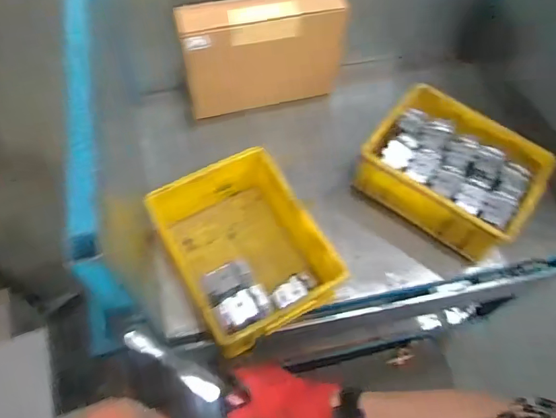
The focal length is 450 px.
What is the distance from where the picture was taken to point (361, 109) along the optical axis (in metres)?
1.15

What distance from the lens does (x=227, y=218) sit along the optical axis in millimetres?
965

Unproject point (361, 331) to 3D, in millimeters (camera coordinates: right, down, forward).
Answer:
(267, 389, 1444)

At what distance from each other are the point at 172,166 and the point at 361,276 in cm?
54.9

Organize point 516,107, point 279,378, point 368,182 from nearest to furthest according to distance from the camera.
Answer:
point 279,378 < point 368,182 < point 516,107

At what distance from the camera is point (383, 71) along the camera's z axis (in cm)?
127.6

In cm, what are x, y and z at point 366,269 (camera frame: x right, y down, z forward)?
(19.2, 13.1, 98.3)

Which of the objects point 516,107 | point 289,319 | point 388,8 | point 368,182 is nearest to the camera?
point 289,319

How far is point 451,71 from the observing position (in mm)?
1168

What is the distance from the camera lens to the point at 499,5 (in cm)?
99.9

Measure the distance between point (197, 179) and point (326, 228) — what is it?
33.6 cm

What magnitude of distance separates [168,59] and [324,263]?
591 millimetres

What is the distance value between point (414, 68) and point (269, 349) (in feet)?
3.22

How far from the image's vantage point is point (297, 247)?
916 mm

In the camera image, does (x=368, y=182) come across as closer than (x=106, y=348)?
No

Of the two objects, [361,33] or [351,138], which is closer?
[351,138]

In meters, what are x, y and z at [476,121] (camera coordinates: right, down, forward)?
(0.439, -0.192, 0.999)

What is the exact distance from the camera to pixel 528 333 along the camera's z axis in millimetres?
1647

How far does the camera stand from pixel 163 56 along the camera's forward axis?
1.04 metres

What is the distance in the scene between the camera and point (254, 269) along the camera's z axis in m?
0.95

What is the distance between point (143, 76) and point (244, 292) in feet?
1.90

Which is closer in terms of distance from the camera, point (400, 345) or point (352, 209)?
point (352, 209)

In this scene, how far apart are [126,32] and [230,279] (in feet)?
1.94
